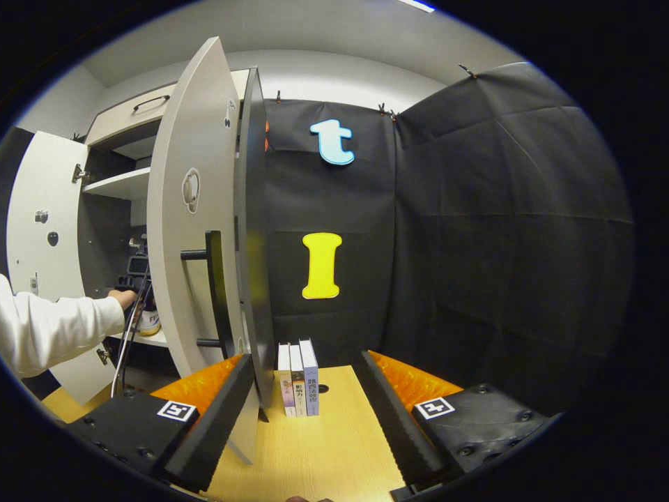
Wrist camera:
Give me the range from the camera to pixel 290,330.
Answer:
98.3 cm
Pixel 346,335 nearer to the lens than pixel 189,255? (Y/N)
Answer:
N
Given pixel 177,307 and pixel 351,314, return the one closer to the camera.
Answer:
pixel 177,307
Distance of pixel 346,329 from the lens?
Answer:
106.0 cm
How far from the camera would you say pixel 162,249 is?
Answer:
13.3 cm
